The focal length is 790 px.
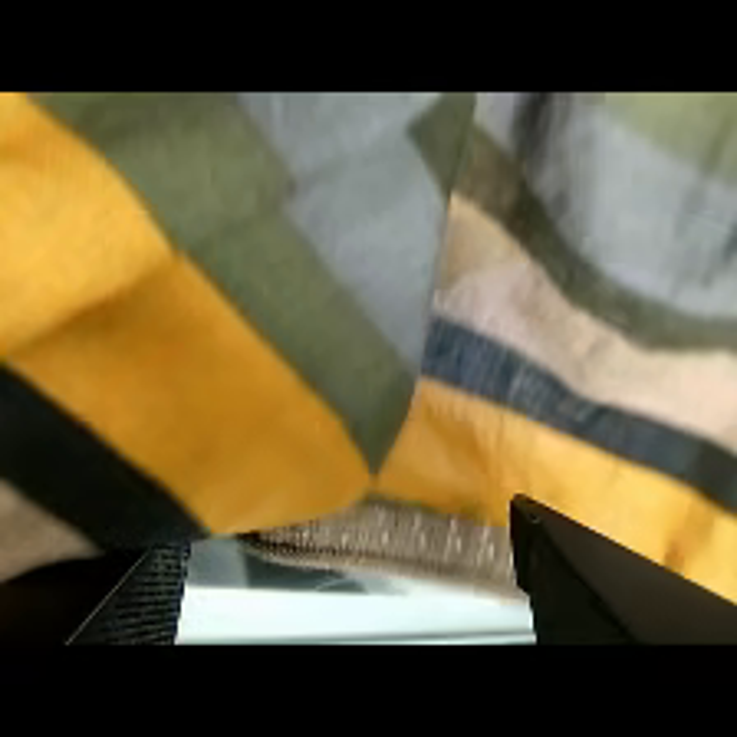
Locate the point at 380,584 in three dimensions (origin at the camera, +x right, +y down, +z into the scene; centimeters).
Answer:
(1.4, 8.2, 32.1)

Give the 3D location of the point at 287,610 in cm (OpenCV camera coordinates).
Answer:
(-2.1, 8.4, 29.1)

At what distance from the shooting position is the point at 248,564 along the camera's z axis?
0.250 meters

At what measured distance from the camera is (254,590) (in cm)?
26.5

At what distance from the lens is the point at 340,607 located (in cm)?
31.5

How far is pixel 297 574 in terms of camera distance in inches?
10.76

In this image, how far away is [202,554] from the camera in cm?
23.1

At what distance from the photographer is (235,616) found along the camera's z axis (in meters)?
0.271

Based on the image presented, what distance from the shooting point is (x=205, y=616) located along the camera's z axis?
0.850 feet

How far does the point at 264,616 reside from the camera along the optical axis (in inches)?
11.18

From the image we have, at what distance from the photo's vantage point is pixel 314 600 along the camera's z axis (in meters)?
0.297
